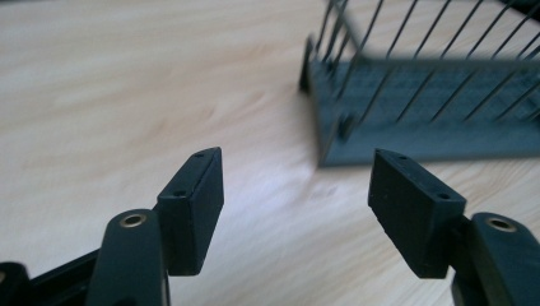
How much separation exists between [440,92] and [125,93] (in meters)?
0.287

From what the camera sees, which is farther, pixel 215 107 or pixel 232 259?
pixel 215 107

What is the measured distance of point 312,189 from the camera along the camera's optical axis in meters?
0.207

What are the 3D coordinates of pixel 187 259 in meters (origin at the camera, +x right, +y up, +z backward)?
(-0.021, -0.028, -0.073)

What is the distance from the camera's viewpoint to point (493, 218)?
65mm

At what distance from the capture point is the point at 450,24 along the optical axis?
0.382m

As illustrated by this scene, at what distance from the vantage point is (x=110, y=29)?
0.296m

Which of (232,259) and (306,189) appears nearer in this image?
(232,259)

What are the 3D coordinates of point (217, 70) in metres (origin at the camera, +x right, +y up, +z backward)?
(-0.052, 0.082, -0.275)

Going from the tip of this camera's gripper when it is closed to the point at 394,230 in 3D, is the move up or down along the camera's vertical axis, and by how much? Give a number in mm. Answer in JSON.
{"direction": "down", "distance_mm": 18}

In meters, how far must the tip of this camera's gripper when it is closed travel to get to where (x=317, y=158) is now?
0.115

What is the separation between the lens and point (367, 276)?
6.88 inches

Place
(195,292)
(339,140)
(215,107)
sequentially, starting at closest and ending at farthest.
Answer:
(195,292) → (339,140) → (215,107)

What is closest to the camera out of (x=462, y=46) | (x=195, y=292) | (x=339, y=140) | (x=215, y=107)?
(x=195, y=292)

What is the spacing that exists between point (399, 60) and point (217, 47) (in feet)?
0.656

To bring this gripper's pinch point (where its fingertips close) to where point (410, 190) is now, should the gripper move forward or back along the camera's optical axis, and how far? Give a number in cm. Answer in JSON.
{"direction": "back", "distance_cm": 3.5}

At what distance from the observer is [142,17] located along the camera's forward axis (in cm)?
31.8

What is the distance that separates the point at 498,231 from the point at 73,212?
0.708 ft

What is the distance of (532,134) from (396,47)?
164mm

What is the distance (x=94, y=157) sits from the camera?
8.03 inches

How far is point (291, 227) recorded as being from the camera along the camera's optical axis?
18.8cm

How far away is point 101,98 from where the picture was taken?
0.238 metres

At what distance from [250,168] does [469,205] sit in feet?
0.565

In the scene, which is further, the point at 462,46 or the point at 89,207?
the point at 462,46

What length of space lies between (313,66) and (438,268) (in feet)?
0.623

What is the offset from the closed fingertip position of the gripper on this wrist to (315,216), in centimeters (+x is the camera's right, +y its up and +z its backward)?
(2.2, -3.8, -8.2)

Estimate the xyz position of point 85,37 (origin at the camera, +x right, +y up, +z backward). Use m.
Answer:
(-0.191, 0.120, -0.285)
